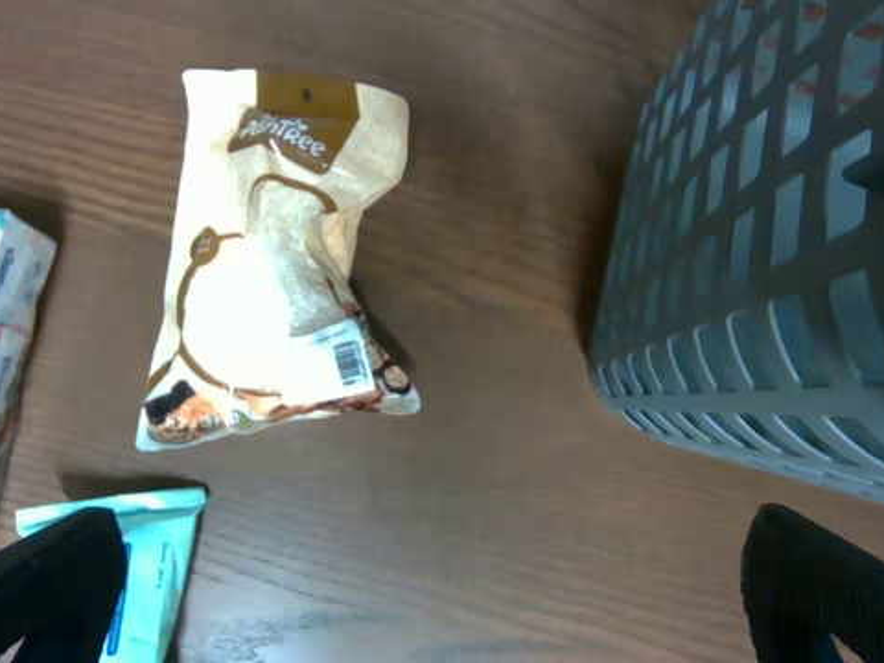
Does the teal packet at pixel <153, 551> appear somewhere other than left of the photo's centre? Answer: No
Going to the teal packet at pixel <153, 551> and then back again, does the gripper move leftward first, in the camera's view? Answer: Yes
To put the cream-and-brown snack packet at pixel <280, 277> dead centre, is aiming the camera a bit more to the right the correct fix? Answer: No
